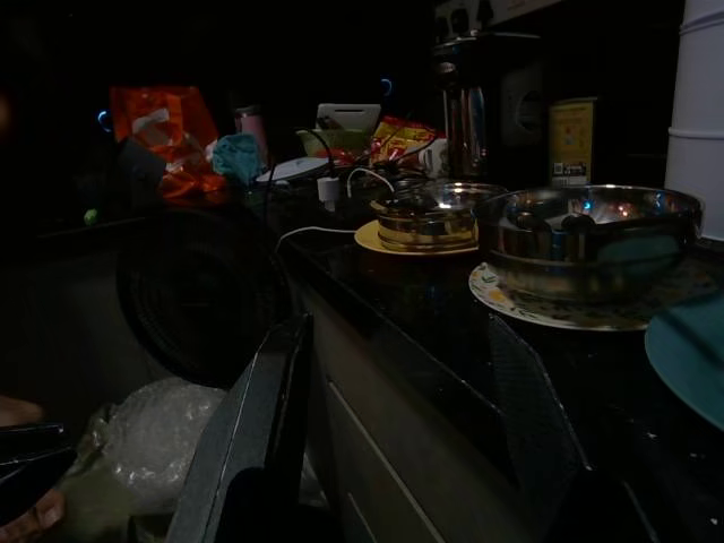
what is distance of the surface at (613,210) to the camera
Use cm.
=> 40.6cm.
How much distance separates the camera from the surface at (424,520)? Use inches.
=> 17.7in.
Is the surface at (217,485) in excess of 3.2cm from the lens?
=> Yes.
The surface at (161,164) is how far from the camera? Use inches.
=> 41.0in.
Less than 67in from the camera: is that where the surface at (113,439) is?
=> Yes.
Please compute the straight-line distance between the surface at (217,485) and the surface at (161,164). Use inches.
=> 43.3in.
